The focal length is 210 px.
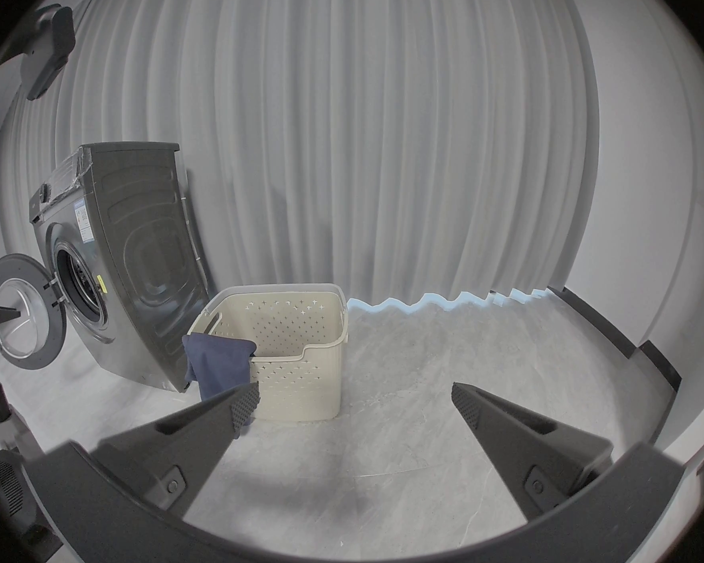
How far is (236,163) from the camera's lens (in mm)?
691

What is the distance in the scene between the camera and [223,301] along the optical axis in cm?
55.9

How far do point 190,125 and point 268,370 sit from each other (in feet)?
3.257

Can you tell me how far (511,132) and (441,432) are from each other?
1.217 meters

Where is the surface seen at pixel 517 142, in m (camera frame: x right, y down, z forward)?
(0.750, -0.630, 0.671)

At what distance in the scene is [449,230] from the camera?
3.029ft

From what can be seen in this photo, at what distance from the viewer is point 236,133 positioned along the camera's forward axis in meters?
0.639

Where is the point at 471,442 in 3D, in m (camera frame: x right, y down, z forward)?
(0.359, 0.483, 0.469)

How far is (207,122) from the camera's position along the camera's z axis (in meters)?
0.627

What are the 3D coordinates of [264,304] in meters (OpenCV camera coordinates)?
(-0.275, 0.073, 0.617)

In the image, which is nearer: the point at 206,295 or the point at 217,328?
the point at 217,328

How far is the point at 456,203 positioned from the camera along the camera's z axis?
855 millimetres

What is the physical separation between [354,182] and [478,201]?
564 mm

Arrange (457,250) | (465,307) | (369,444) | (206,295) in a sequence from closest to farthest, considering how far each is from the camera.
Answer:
(369,444) → (206,295) → (457,250) → (465,307)

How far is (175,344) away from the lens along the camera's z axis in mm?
569

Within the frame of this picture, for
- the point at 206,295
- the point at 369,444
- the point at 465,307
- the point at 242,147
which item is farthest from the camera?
the point at 465,307

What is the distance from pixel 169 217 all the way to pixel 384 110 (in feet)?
2.852

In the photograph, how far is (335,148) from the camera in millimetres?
695

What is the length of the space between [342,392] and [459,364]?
477 mm

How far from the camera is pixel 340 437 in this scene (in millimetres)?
516

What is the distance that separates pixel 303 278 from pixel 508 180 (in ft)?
3.602

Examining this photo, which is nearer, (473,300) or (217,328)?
(217,328)

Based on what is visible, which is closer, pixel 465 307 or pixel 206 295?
pixel 206 295
